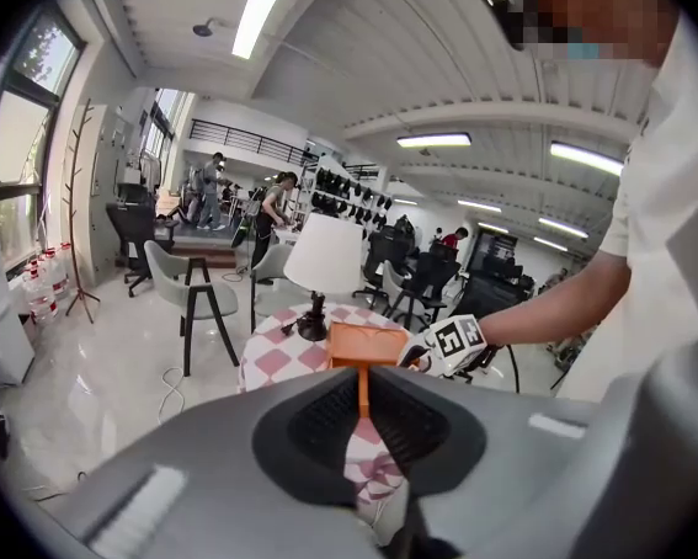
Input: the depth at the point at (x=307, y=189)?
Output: 295.3 centimeters.
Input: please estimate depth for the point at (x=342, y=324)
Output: 55.4 centimeters.
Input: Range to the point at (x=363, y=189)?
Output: 339.9 centimeters.
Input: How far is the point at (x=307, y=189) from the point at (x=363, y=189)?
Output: 112.0 centimeters.
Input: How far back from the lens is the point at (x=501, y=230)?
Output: 388.3 centimeters.
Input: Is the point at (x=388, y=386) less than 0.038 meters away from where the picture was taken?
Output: No.
